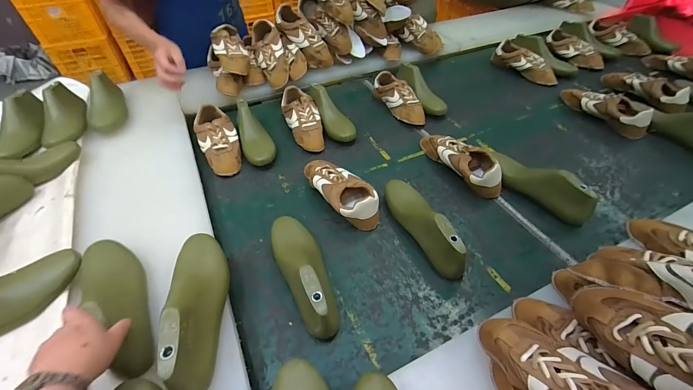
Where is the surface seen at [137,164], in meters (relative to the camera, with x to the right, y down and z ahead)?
(-0.477, -0.069, 0.713)

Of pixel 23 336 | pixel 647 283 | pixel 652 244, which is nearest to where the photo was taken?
pixel 647 283

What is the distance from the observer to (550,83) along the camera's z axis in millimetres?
1037

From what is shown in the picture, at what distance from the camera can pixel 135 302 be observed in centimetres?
46.4

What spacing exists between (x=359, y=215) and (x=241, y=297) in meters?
0.26

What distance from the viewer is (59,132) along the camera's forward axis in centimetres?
76.8

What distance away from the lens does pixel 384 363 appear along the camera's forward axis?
0.48m

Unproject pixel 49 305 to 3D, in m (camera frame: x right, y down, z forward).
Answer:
(-0.467, 0.174, 0.491)

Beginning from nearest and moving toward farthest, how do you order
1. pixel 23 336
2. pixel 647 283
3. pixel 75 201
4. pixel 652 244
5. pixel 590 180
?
pixel 647 283
pixel 23 336
pixel 652 244
pixel 75 201
pixel 590 180

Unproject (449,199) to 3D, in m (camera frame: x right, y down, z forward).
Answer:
(0.233, 0.011, 0.706)

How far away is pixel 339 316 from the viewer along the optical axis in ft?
1.74

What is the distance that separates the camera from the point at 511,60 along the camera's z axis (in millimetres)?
1134

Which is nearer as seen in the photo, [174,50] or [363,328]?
[363,328]

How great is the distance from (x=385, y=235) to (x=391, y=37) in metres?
0.85

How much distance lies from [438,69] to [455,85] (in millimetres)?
110

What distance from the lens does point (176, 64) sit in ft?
2.59

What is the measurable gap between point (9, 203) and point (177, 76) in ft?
1.42

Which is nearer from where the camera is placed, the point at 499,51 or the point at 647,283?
the point at 647,283

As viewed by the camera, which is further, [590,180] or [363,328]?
[590,180]

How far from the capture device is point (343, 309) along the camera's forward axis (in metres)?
0.54

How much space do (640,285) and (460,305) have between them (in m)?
0.24

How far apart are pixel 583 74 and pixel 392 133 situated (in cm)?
87.0

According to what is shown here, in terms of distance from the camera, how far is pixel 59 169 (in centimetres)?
71.0
